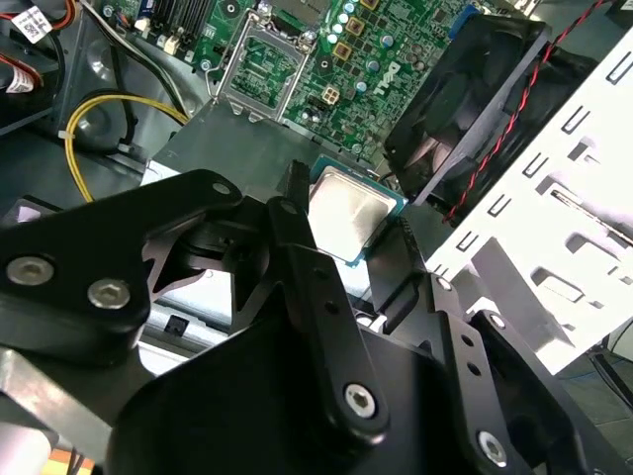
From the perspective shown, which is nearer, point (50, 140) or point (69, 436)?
point (69, 436)

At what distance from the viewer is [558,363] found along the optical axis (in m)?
0.270

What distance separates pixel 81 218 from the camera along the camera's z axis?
0.078 m

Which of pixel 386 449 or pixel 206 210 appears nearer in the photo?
pixel 386 449

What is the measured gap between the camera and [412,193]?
0.646 feet

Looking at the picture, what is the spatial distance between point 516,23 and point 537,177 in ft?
0.235

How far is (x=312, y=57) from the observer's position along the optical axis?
287 mm

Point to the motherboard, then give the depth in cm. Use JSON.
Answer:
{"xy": [381, 50], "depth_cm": 28.5}

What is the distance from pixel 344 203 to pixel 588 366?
207.3 centimetres

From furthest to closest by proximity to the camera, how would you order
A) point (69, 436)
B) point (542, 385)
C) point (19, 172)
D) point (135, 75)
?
1. point (135, 75)
2. point (19, 172)
3. point (542, 385)
4. point (69, 436)

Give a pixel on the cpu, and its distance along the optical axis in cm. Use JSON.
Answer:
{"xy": [348, 221], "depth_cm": 14.8}

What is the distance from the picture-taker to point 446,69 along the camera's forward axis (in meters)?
0.228

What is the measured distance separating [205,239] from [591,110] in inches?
6.10

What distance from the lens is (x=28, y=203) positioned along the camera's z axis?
196 millimetres

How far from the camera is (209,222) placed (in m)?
0.101

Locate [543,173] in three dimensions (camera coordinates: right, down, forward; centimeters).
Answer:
(9.8, -2.6, 16.6)

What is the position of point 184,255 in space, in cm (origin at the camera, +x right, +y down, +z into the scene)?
(-3.4, 0.5, 10.3)

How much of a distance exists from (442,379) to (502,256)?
0.307m

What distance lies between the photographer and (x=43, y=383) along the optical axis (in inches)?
2.37
